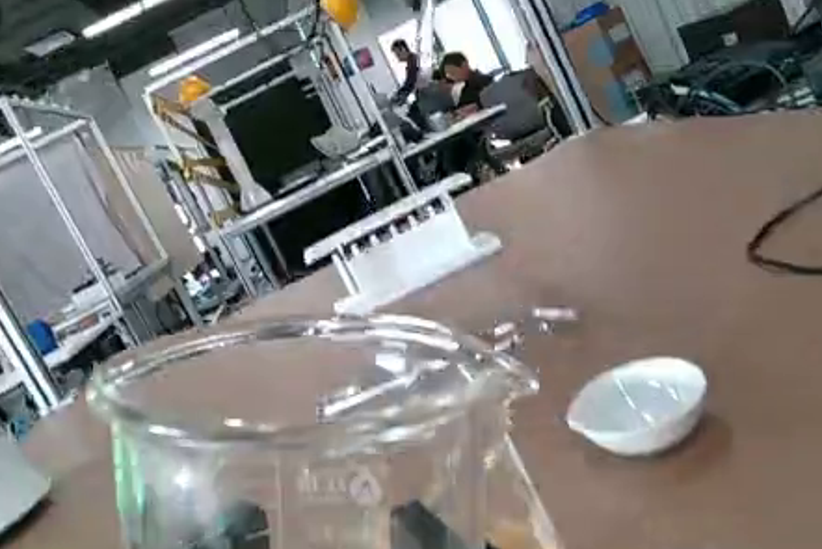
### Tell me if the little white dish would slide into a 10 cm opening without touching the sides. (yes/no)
yes

